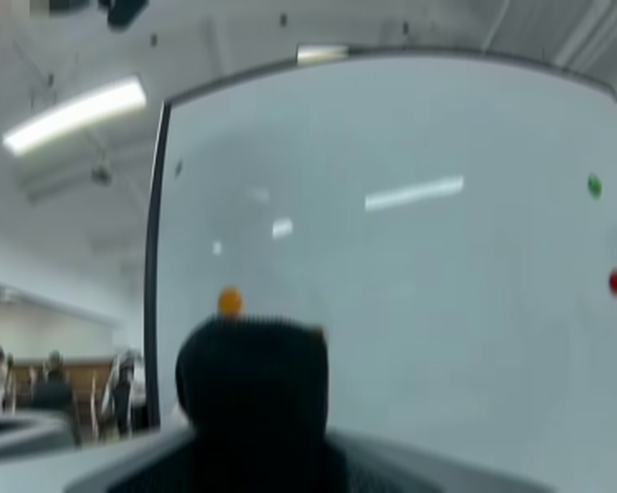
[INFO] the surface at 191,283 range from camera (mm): 294
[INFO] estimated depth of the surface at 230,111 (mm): 421
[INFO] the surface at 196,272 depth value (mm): 300
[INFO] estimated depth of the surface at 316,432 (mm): 76
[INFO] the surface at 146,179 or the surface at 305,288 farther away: surface at 146,179
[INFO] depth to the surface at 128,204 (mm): 3115
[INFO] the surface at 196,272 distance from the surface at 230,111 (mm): 299
